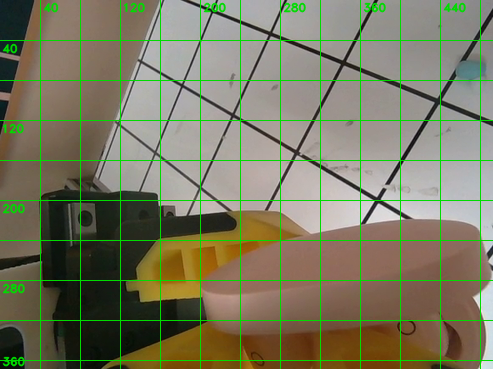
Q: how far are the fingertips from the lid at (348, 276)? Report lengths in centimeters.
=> The gap is 4.5 centimetres.
